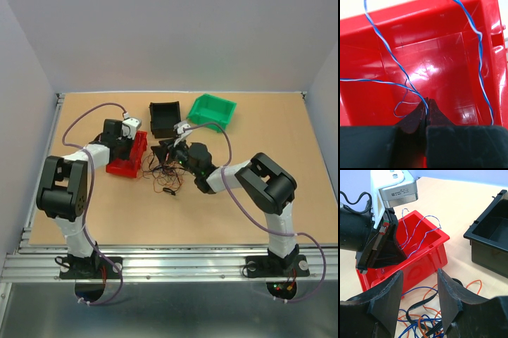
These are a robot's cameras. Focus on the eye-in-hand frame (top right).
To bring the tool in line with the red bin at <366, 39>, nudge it left.
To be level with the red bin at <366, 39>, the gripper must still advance 9 mm.
